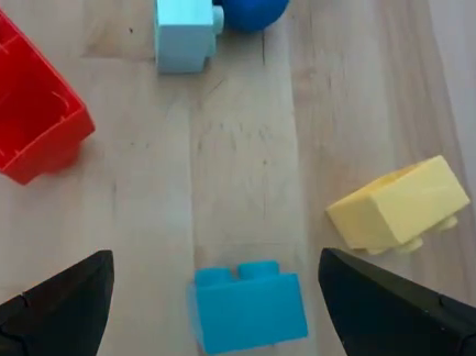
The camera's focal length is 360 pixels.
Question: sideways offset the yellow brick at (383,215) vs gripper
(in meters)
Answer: right 0.054 meters

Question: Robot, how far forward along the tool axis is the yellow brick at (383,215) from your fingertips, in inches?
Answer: around 0.4 inches

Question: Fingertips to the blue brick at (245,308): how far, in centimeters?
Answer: around 1.5 centimeters

